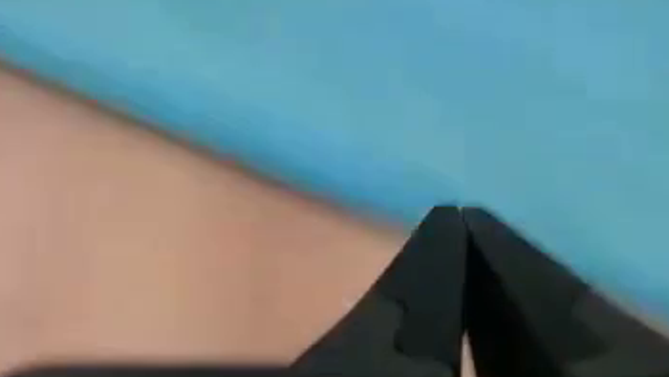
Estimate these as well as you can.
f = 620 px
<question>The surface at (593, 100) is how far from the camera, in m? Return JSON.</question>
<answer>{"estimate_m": 0.210}</answer>
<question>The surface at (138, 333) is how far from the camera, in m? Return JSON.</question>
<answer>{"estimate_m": 0.186}</answer>
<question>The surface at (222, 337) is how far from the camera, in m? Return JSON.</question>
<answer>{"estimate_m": 0.183}</answer>
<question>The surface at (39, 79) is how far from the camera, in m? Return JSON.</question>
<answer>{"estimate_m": 0.228}</answer>
